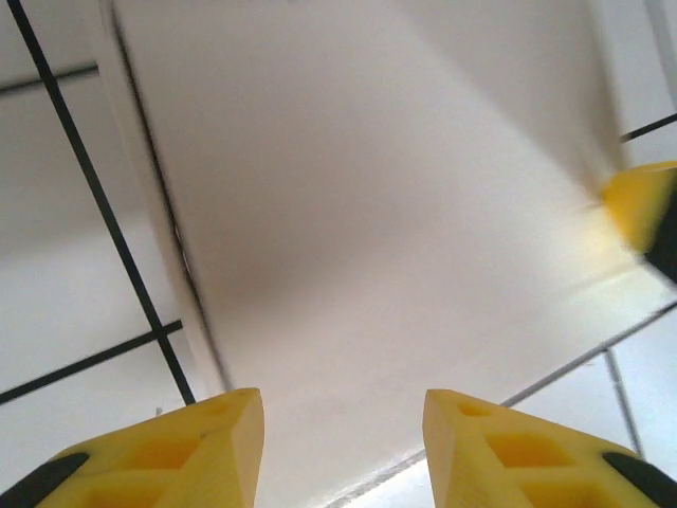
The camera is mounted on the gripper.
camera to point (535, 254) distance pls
0.210m
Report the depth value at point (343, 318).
0.182m
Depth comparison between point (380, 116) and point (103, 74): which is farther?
Point (380, 116)
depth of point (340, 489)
0.182m
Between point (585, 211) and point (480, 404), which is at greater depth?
Point (585, 211)
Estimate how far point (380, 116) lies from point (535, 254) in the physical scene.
0.104m
